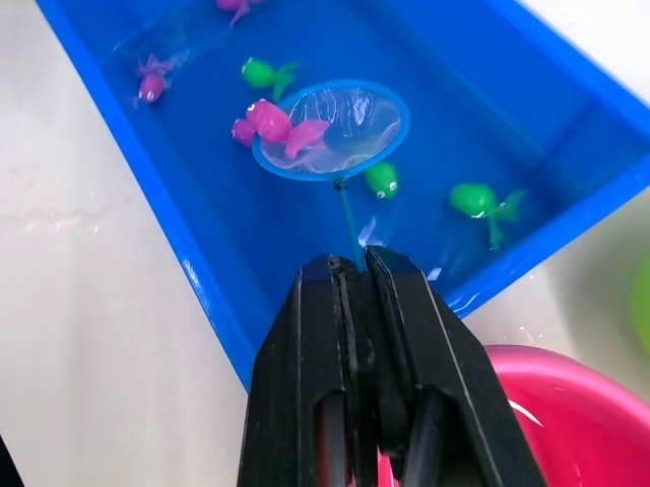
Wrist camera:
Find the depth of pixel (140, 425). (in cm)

Approximately 23 centimetres.

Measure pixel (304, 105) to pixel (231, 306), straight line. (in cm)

Approximately 11 centimetres.

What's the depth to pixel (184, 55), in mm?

Approximately 274 millimetres.

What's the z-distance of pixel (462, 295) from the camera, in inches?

Approximately 6 inches.

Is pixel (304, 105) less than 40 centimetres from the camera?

Yes.

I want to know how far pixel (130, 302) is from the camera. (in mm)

Approximately 253 millimetres.

